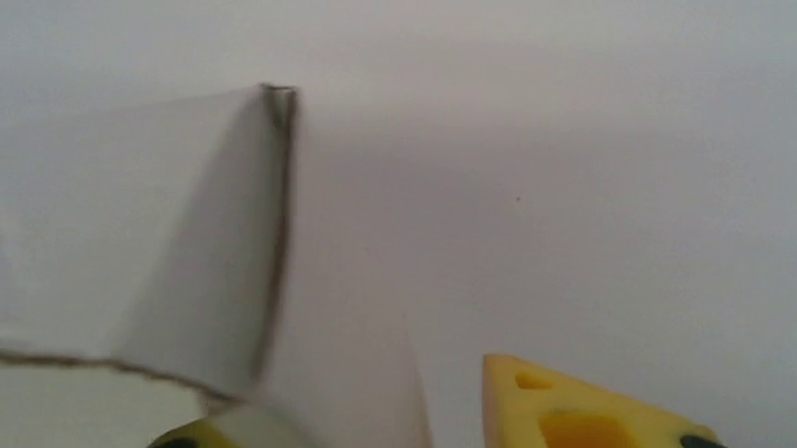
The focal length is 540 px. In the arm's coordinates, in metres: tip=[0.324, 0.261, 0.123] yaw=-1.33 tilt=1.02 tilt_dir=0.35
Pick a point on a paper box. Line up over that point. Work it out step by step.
Paper box: at (137, 228)
Spot straight below the gripper: (503, 437)
Error right in the picture ≈ -0.167 m
Error up in the picture ≈ 0.092 m
Picture right, in the arm's axes = (cos(yaw), sin(yaw)) = (cos(-1.33), sin(-1.33)) = (0.238, -0.971)
Picture up, in the arm's axes = (-sin(yaw), cos(yaw)) = (0.971, 0.238)
Move = error right * picture right + error up * picture up = -0.167 * (0.238, -0.971) + 0.092 * (0.971, 0.238) = (0.050, 0.184) m
New position = tip + move = (0.324, 0.261) + (0.050, 0.184) = (0.374, 0.445) m
Length of the move = sqrt(0.050^2 + 0.184^2) = 0.191 m
Lined up to begin with (within 0.02 m)? 0.191 >= 0.02, so no
